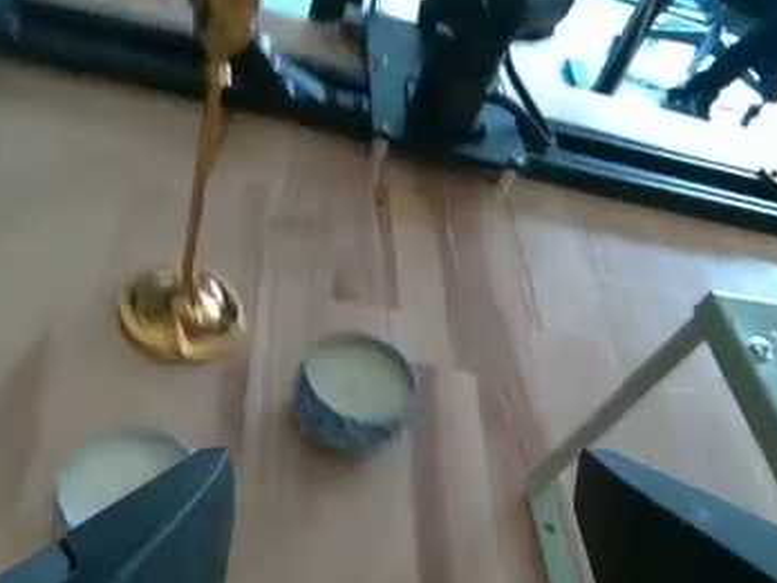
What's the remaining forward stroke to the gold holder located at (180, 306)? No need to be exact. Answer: 277 millimeters
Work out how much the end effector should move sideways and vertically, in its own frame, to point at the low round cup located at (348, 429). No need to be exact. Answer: Left by 13 millimeters, then down by 101 millimeters
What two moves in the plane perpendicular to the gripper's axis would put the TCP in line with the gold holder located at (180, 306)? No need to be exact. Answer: Left by 103 millimeters, then down by 58 millimeters
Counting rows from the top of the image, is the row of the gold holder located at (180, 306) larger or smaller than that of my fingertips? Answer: Smaller
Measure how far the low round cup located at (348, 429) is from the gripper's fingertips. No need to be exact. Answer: 239 millimeters
